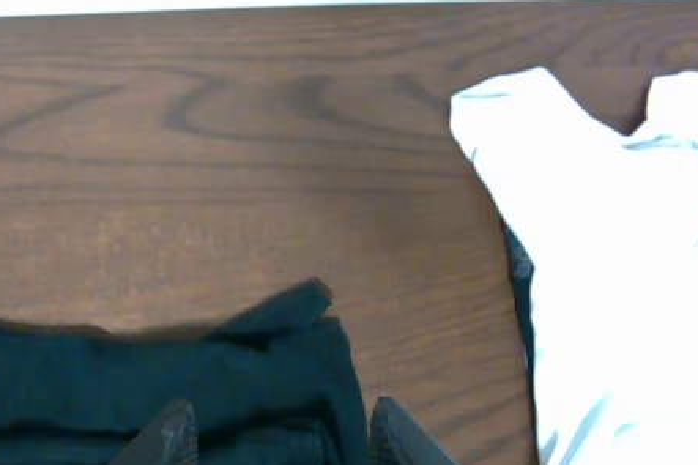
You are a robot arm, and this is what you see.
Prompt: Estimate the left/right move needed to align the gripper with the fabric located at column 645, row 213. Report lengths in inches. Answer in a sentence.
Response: Lining my fingers up with the fabric located at column 645, row 213 takes a sideways move of 8.8 inches to the right.

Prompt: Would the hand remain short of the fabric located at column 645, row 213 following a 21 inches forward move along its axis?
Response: Nope.

